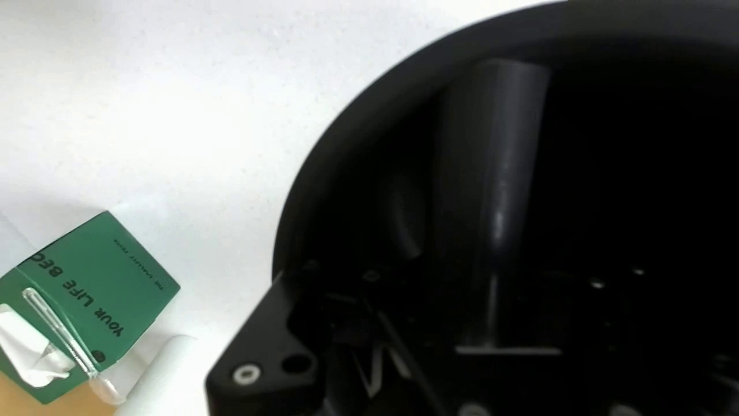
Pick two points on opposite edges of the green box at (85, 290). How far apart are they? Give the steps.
Actual size ≈ 11.5 cm
Endpoints: (45, 248), (134, 341)
Apparent size = √((134 - 45)² + (341 - 248)²) = 129 px
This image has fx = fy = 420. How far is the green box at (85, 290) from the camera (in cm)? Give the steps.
Depth = focal length · actual size / apparent size = 420 · 11.5 / 129 = 37.4 cm
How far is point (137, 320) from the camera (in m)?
0.42
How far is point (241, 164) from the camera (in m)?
0.42
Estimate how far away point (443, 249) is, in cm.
12.5
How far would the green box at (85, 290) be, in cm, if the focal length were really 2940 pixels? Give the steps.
Depth = focal length · actual size / apparent size = 2940 · 11.5 / 129 = 262.1 cm
